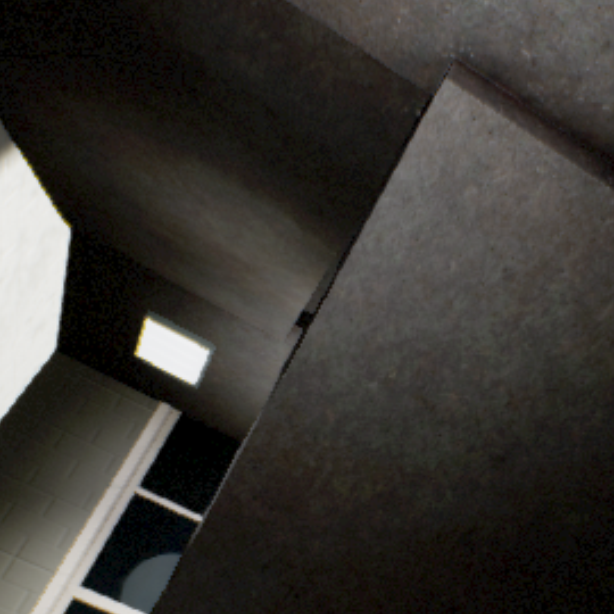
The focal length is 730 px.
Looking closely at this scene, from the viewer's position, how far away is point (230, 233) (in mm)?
3321

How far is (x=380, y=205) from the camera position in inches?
64.5

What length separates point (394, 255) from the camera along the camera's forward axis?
166cm

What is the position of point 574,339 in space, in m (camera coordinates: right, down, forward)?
(0.63, 0.08, 1.65)

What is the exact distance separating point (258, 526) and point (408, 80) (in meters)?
1.17

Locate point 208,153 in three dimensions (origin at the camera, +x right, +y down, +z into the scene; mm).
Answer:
(-307, -480, 2639)

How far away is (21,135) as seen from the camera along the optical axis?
3.59 metres

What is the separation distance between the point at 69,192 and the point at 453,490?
2973mm

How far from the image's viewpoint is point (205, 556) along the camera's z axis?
1919 millimetres

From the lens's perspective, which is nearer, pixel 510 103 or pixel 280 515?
pixel 510 103

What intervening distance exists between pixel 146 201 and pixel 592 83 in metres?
2.37

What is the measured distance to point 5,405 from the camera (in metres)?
5.51

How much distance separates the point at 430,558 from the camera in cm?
184

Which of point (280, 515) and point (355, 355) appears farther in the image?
point (280, 515)

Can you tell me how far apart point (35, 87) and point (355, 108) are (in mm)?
1470

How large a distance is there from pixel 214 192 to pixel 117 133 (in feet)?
1.26

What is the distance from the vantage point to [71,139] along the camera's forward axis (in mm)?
3279

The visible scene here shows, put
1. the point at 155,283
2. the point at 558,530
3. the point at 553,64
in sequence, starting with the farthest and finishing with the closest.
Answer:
the point at 155,283
the point at 558,530
the point at 553,64

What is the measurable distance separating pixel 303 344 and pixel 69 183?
2556mm

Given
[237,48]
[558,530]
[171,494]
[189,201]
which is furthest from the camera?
[171,494]

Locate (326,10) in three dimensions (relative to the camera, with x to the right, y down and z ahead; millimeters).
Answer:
(56, -596, 1675)

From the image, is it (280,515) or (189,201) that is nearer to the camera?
(280,515)

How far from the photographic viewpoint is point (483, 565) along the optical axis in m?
1.83
